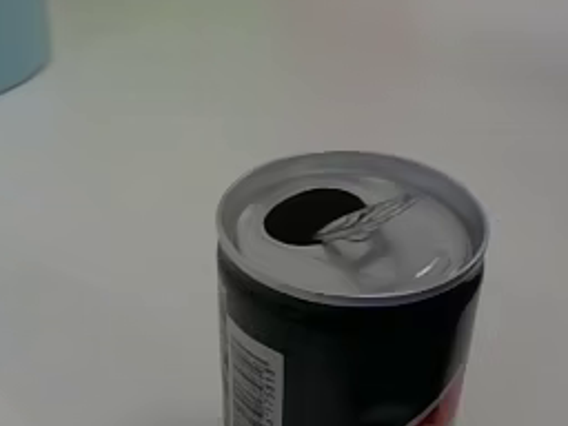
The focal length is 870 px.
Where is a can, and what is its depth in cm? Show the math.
Position in the image: (347, 424)
Opposite edges: (222, 391), (460, 391)
Size in the image = 460 - 222 = 238 px
True size ~ 4.9 cm
Depth = focal length * true size / size in the image = 870 * 4.9 / 238 = 17.9 cm
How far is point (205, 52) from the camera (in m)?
0.497
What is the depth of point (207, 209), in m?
0.363
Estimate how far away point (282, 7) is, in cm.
55.6
